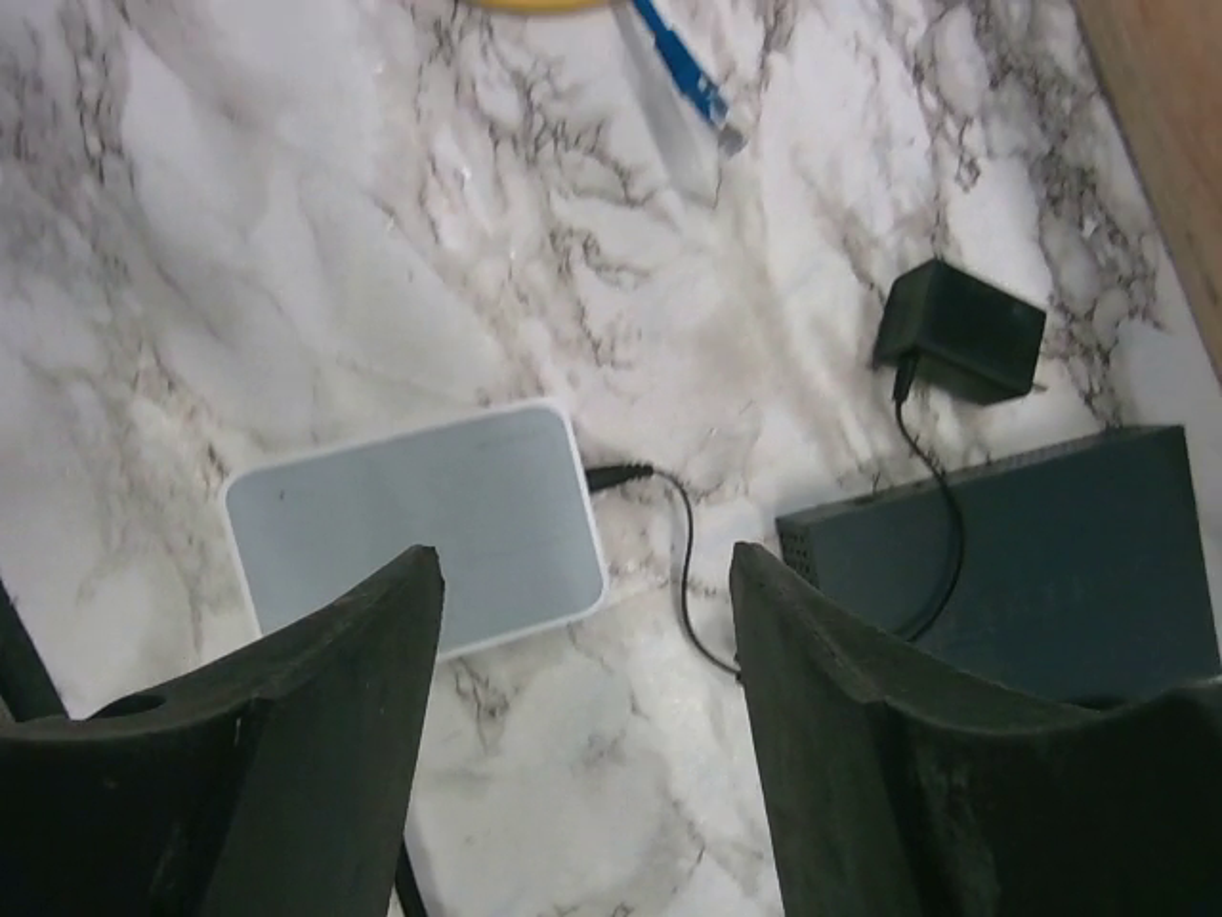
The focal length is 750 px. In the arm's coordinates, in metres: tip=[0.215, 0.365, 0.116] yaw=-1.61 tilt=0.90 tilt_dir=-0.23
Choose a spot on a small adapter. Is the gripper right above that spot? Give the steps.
Small adapter: at (969, 335)
Spot straight below the gripper: (534, 530)
Gap right in the picture ≈ 0.148 m
Gap up in the picture ≈ 0.063 m
Picture right, in the arm's axes = (cos(yaw), sin(yaw)) = (cos(-1.61), sin(-1.61)) = (-0.039, -0.999)
Picture up, in the arm's axes = (-sin(yaw), cos(yaw)) = (0.999, -0.039)
Move = gap right × picture right + gap up × picture up = 0.148 × (-0.039, -0.999) + 0.063 × (0.999, -0.039) = (0.057, -0.150) m
New position = tip + move = (0.215, 0.365) + (0.057, -0.150) = (0.272, 0.215) m
Distance to move = √(0.057² + (-0.150)²) = 0.160 m
Lined up (within 0.02 m)? 0.160 ≥ 0.02, so no
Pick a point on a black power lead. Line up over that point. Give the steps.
Black power lead: at (613, 476)
Spot straight below the gripper: (534, 530)
Gap right in the picture ≈ 0.026 m
Gap up in the picture ≈ 0.016 m
Picture right, in the arm's axes = (cos(yaw), sin(yaw)) = (cos(-1.61), sin(-1.61)) = (-0.039, -0.999)
Picture up, in the arm's axes = (-sin(yaw), cos(yaw)) = (0.999, -0.039)
Move = gap right × picture right + gap up × picture up = 0.026 × (-0.039, -0.999) + 0.016 × (0.999, -0.039) = (0.015, -0.027) m
New position = tip + move = (0.215, 0.365) + (0.015, -0.027) = (0.230, 0.338) m
Distance to move = √(0.015² + (-0.027)²) = 0.031 m
Lined up already (within 0.02 m)? 0.031 ≥ 0.02, so no
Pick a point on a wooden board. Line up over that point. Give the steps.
Wooden board: at (1152, 46)
Spot straight below the gripper: (534, 530)
Gap right in the picture ≈ 0.239 m
Gap up in the picture ≈ 0.180 m
Picture right, in the arm's axes = (cos(yaw), sin(yaw)) = (cos(-1.61), sin(-1.61)) = (-0.039, -0.999)
Picture up, in the arm's axes = (-sin(yaw), cos(yaw)) = (0.999, -0.039)
Move = gap right × picture right + gap up × picture up = 0.239 × (-0.039, -0.999) + 0.180 × (0.999, -0.039) = (0.170, -0.246) m
New position = tip + move = (0.215, 0.365) + (0.170, -0.246) = (0.385, 0.119) m
Distance to move = √(0.170² + (-0.246)²) = 0.299 m
Lined up already (within 0.02 m)? 0.299 ≥ 0.02, so no
